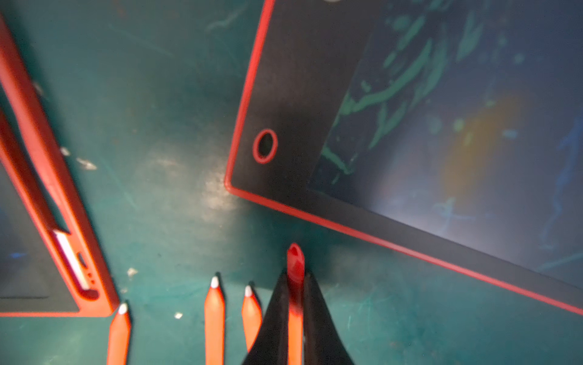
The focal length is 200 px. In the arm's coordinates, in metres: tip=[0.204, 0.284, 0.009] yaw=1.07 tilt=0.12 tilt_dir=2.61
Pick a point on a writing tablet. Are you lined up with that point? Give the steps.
Writing tablet: at (442, 142)
Going straight down, the gripper lands at: (293, 287)
Gap right in the picture ≈ 0.053 m
Gap up in the picture ≈ 0.064 m
Picture right, in the arm's axes = (cos(yaw), sin(yaw)) = (cos(1.07), sin(1.07)) = (0.480, 0.877)
Picture up, in the arm's axes = (-sin(yaw), cos(yaw)) = (-0.877, 0.480)
Move = gap right × picture right + gap up × picture up = 0.053 × (0.480, 0.877) + 0.064 × (-0.877, 0.480) = (-0.031, 0.077) m
Target = tip + move = (0.204, 0.284) + (-0.031, 0.077) = (0.173, 0.361) m
Distance to move = √((-0.031)² + 0.077²) = 0.083 m
Lined up (within 0.02 m)? 0.083 ≥ 0.02, so no
